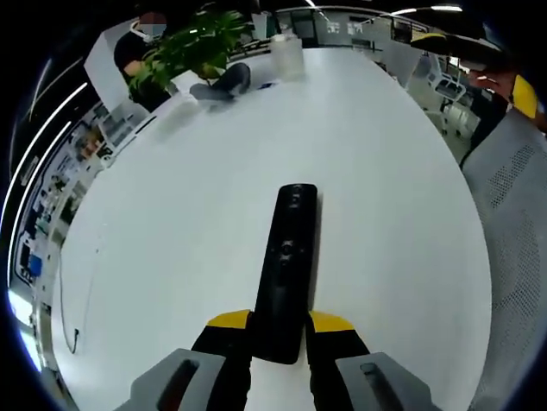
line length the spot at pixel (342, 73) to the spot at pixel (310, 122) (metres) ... 0.33
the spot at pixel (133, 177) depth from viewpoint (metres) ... 0.33
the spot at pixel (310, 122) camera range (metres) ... 0.26
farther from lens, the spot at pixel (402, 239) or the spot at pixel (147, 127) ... spot at pixel (147, 127)
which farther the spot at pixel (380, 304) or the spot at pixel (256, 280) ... spot at pixel (256, 280)
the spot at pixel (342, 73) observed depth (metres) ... 0.40
